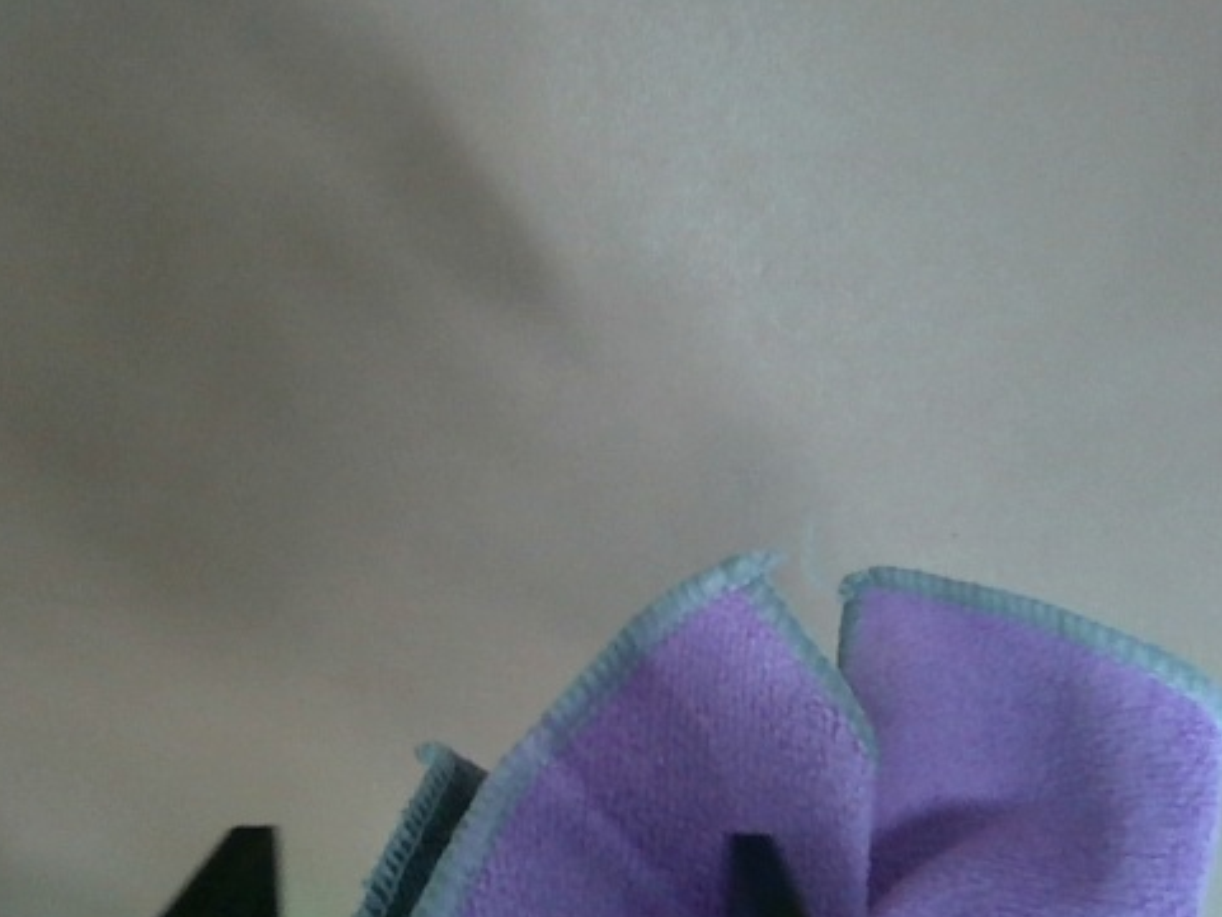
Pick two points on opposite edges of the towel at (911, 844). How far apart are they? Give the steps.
Actual span ≈ 12.9 cm
Edges: (395, 844), (1213, 844)
Span in pixels = 1213 − 395 = 818 px
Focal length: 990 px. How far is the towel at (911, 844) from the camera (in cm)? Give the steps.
Distance from the camera = focal length × actual span / span in pixels = 990 × 12.9 / 818 = 15.6 cm
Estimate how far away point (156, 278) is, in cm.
37.1
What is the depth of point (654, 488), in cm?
47.6
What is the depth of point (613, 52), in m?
0.353
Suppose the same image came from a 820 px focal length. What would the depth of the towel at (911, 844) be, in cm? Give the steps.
Distance from the camera = focal length × actual span / span in pixels = 820 × 12.9 / 818 = 12.9 cm
